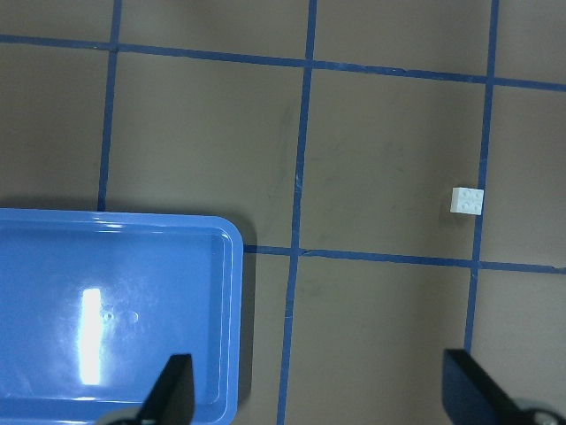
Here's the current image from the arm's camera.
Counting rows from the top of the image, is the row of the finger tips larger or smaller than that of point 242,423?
Smaller.
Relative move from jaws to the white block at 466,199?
218 mm right, 34 mm up, 370 mm forward.
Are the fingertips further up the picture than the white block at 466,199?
No.
